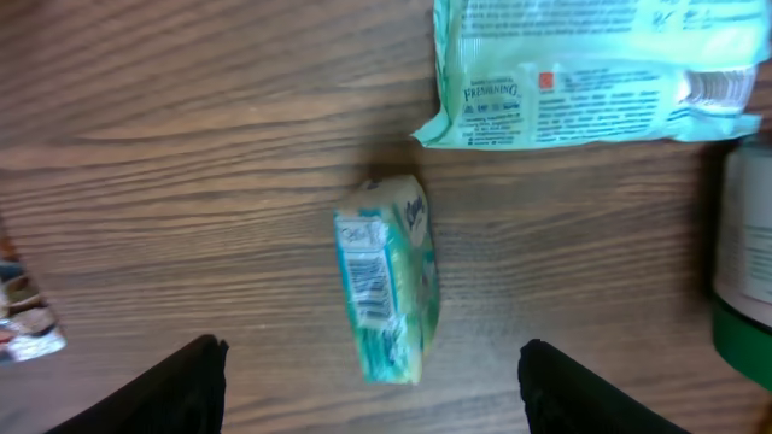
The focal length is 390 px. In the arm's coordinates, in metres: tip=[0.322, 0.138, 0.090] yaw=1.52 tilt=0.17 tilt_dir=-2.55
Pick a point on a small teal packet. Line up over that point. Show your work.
Small teal packet: at (389, 280)
Where the gripper would land: (397, 275)
Offset right in the image ≈ -0.003 m
Offset up in the image ≈ -0.002 m
Image right, in the arm's axes = (cos(yaw), sin(yaw)) = (cos(1.52), sin(1.52)) = (0.051, 0.999)
Image up, in the arm's axes = (-sin(yaw), cos(yaw)) = (-0.999, 0.051)
Move = offset right × image right + offset up × image up = -0.003 × (0.051, 0.999) + (-0.002) × (-0.999, 0.051) = (0.002, -0.003) m
Target = tip + move = (0.322, 0.138) + (0.002, -0.003) = (0.324, 0.135) m
Length of the move = √(0.002² + (-0.003)²) = 0.004 m
Already lined up (within 0.02 m)? 0.004 < 0.02, so yes
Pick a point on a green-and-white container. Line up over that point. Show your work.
Green-and-white container: at (747, 217)
Where the gripper would land: (397, 275)
Offset right in the image ≈ 0.119 m
Offset up in the image ≈ 0.022 m
Image right, in the arm's axes = (cos(yaw), sin(yaw)) = (cos(1.52), sin(1.52)) = (0.051, 0.999)
Image up, in the arm's axes = (-sin(yaw), cos(yaw)) = (-0.999, 0.051)
Move = offset right × image right + offset up × image up = 0.119 × (0.051, 0.999) + 0.022 × (-0.999, 0.051) = (-0.016, 0.120) m
Target = tip + move = (0.322, 0.138) + (-0.016, 0.120) = (0.306, 0.258) m
Length of the move = √((-0.016)² + 0.120²) = 0.121 m
Already lined up (within 0.02 m)? 0.121 ≥ 0.02, so no
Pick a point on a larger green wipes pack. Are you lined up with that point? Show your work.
Larger green wipes pack: at (579, 72)
Where the gripper would land: (397, 275)
Offset right in the image ≈ 0.062 m
Offset up in the image ≈ 0.070 m
Image right, in the arm's axes = (cos(yaw), sin(yaw)) = (cos(1.52), sin(1.52)) = (0.051, 0.999)
Image up, in the arm's axes = (-sin(yaw), cos(yaw)) = (-0.999, 0.051)
Move = offset right × image right + offset up × image up = 0.062 × (0.051, 0.999) + 0.070 × (-0.999, 0.051) = (-0.067, 0.066) m
Target = tip + move = (0.322, 0.138) + (-0.067, 0.066) = (0.255, 0.204) m
Length of the move = √((-0.067)² + 0.066²) = 0.094 m
Lined up (within 0.02 m)? 0.094 ≥ 0.02, so no
